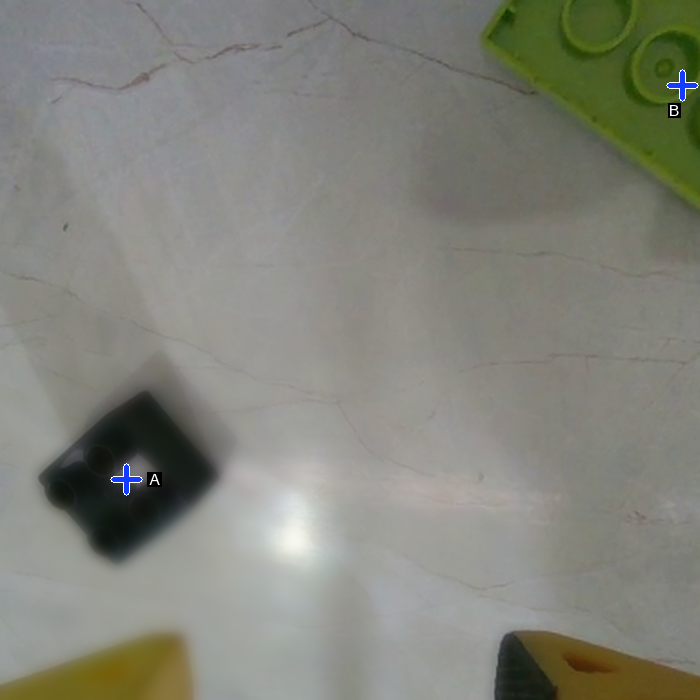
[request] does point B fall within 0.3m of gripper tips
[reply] Yep.
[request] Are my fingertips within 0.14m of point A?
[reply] Yep.
